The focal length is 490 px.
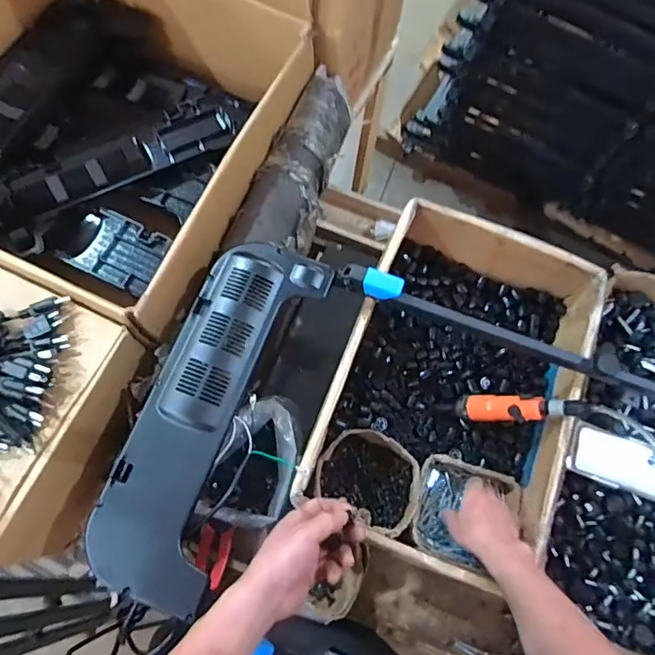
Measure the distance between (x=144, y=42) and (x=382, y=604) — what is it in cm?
111.0

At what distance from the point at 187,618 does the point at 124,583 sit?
3.37 inches

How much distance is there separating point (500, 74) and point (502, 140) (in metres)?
0.208

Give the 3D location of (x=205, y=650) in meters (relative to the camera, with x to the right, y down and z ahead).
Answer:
(-0.115, 0.305, 0.464)

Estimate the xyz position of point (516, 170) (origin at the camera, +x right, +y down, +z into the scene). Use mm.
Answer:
(613, -509, 1594)

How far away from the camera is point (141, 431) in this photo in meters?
0.632

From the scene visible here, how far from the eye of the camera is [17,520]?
0.688 meters

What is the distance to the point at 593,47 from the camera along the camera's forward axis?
1.244 m

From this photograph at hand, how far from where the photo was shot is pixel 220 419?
64.5 centimetres

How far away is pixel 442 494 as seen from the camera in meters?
0.805

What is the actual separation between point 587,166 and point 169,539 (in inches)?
55.49

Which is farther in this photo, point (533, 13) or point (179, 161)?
point (533, 13)

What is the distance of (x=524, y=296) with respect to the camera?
896mm

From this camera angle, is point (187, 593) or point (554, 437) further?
point (554, 437)

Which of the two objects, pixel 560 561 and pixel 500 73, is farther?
pixel 500 73

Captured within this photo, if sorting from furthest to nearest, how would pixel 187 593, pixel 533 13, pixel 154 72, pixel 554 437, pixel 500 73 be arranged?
pixel 500 73 → pixel 533 13 → pixel 154 72 → pixel 554 437 → pixel 187 593

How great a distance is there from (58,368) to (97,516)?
19.8cm

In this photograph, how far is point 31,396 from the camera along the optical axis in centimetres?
60.1

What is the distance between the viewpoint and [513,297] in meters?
0.900

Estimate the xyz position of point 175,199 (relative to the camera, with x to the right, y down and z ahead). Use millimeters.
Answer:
(-273, -229, 883)

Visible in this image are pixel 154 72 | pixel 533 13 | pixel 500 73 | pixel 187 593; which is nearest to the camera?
pixel 187 593

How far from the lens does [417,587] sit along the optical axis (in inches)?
32.43

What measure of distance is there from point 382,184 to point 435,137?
0.253 meters
